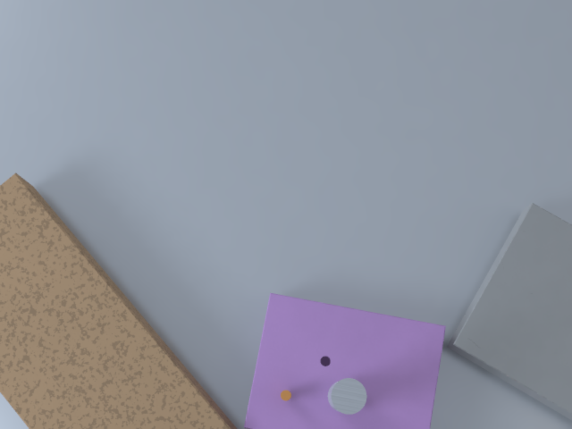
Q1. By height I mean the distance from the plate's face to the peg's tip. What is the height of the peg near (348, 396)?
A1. Roughly 57 millimetres.

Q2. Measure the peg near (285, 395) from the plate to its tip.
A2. Roughly 12 millimetres.

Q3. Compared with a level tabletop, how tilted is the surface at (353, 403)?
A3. Roughly 0 degrees.

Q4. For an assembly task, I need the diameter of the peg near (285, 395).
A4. Roughly 5 millimetres.

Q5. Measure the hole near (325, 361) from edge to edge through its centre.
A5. Roughly 5 millimetres.

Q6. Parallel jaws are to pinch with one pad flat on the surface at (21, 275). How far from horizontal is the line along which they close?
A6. Roughly 90 degrees.

